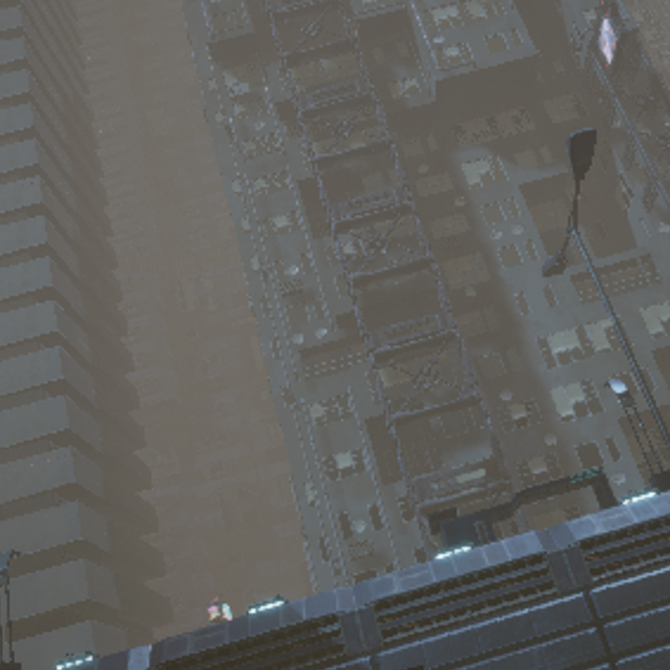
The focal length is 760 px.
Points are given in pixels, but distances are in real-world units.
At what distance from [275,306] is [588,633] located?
26850 millimetres

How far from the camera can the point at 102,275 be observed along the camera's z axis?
55.3 metres

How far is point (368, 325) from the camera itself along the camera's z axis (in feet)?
133

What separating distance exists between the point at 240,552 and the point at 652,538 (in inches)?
2061

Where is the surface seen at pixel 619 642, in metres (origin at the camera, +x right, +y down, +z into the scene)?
(7.45, 8.09, 18.44)

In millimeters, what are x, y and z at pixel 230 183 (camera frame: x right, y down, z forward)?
(-6365, -9249, 50450)

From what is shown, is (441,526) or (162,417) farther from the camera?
(162,417)

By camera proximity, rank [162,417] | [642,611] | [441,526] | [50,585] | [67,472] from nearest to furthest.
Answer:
[642,611] → [441,526] → [50,585] → [67,472] → [162,417]

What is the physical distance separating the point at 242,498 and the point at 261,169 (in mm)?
34158

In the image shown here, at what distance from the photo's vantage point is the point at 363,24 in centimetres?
4747

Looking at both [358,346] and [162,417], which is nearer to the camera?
[358,346]

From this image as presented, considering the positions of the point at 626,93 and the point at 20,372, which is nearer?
the point at 20,372

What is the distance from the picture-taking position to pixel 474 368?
36.8 meters

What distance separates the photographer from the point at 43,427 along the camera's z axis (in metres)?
40.3

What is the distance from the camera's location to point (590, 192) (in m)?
48.1

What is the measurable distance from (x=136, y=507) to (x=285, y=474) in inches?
1021

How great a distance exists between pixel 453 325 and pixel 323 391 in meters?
7.59

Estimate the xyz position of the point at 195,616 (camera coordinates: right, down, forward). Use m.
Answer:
(-11.73, 24.19, 63.30)

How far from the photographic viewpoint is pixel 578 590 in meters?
19.6

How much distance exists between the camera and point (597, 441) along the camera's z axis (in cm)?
3559

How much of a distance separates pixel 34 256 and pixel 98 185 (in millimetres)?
16086

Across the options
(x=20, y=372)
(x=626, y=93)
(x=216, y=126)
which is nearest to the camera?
(x=20, y=372)

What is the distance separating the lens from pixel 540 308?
39.6 metres
